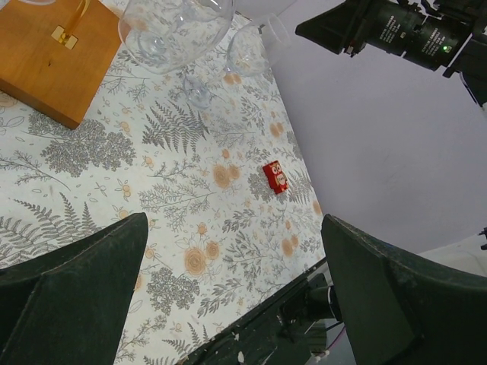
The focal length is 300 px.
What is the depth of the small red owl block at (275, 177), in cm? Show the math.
Actual size ≈ 6.8 cm
Edge pixels: (269, 164), (282, 191)
Apparent size = sqrt((282 - 269)^2 + (191 - 164)^2) = 30 px
Depth = focal length * actual size / apparent size = 300 * 6.8 / 30 = 68.0 cm
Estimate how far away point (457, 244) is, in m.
0.45
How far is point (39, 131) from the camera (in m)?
0.34
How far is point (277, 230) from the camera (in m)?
0.63
